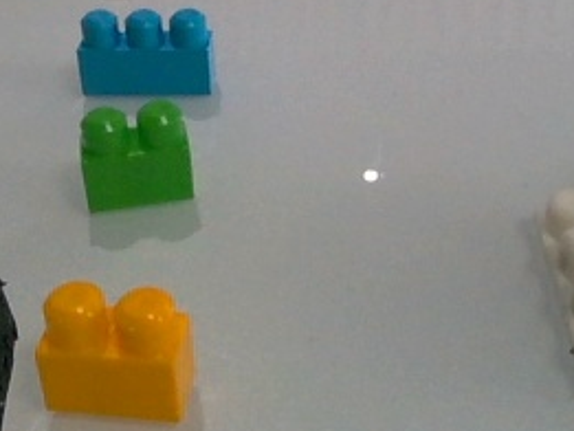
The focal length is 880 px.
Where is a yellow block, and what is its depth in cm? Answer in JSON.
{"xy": [117, 352], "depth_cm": 38.1}
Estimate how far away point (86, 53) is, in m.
0.628
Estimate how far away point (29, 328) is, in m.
0.451
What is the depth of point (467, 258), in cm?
48.7
